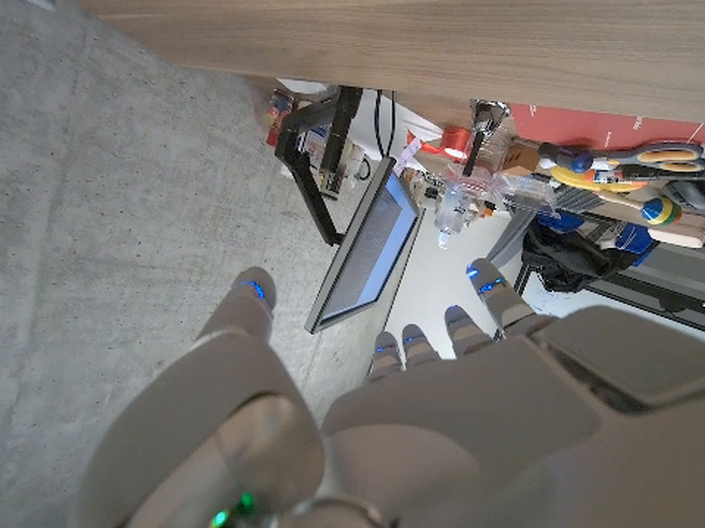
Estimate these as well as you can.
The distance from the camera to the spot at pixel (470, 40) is 34.2 cm.
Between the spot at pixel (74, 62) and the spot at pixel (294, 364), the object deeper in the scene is the spot at pixel (294, 364).
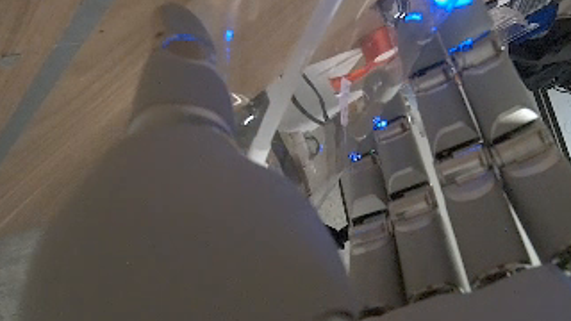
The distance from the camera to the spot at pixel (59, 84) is 39.2 cm.
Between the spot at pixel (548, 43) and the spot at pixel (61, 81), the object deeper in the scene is the spot at pixel (548, 43).
